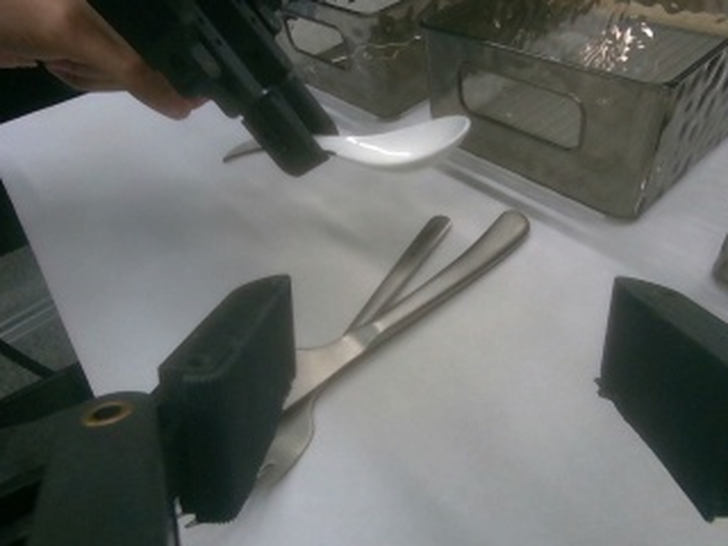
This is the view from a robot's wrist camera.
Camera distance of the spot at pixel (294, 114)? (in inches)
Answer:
Estimated at 9 in.
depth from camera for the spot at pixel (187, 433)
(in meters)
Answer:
It's 0.07 m away.
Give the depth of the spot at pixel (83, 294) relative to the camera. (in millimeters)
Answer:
It's roughly 288 mm from the lens.
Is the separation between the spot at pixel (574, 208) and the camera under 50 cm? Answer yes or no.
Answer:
yes
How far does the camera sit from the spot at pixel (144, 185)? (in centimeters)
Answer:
I'd say 36 cm.
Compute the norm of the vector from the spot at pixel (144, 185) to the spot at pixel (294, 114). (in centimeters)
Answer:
Just about 17 cm.
